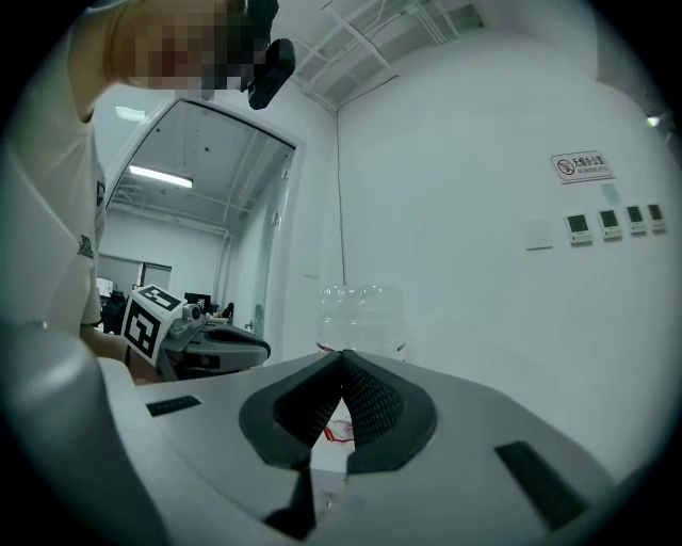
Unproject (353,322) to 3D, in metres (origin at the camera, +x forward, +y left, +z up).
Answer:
(0.344, -0.025, -0.111)

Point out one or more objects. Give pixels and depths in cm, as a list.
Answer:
- bottle (360, 318): 34.5 cm

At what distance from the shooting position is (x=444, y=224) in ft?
1.718

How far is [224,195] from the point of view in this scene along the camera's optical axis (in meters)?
2.932

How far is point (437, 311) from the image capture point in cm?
50.4

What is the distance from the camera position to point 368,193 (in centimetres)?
81.2

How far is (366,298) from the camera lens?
354 mm

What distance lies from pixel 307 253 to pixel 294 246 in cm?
8.7

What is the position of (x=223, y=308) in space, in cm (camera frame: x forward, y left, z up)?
(334.4, 287.6, -89.4)

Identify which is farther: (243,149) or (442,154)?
(243,149)

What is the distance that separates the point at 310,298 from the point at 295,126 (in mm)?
1304

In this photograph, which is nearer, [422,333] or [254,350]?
[254,350]

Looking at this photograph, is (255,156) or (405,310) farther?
(255,156)

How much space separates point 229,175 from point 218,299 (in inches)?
110.75

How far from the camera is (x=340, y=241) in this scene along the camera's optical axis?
0.903m

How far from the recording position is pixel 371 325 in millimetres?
345

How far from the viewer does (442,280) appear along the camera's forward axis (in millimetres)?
508

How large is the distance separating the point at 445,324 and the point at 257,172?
337.0 centimetres
